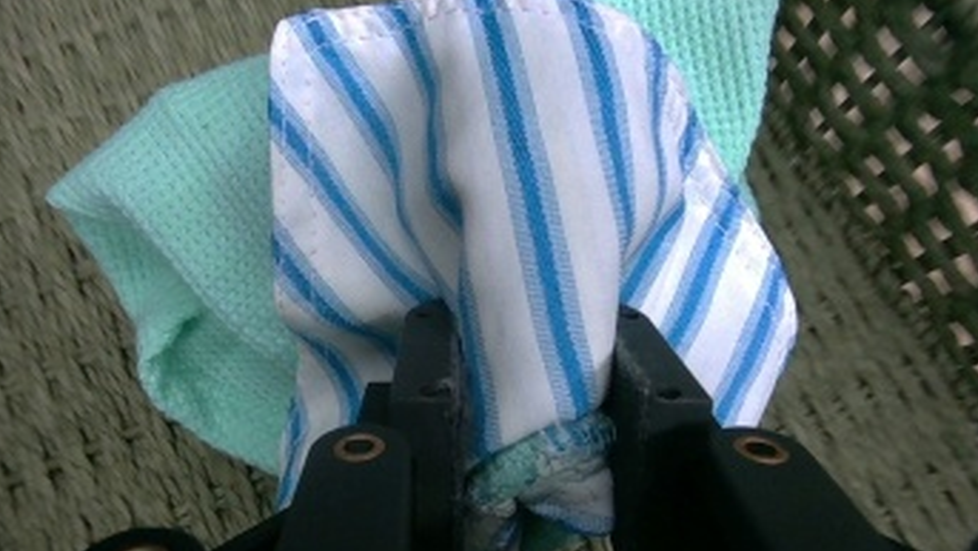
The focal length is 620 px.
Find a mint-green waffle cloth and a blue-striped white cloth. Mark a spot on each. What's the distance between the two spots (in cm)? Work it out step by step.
Mint-green waffle cloth: at (163, 201), depth ≈ 10.7 cm
Blue-striped white cloth: at (503, 181), depth ≈ 8.4 cm
Offset across the image ≈ 5.7 cm
Depth offset = 10.7 - 8.4 = 2.3 cm
Distance = √(offset across the image² + depth offset²) = √(5.7² + 2.3²) = 6.1 cm
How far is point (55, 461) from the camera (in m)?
0.161
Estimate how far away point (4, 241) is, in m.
0.177
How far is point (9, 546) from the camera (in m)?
0.155
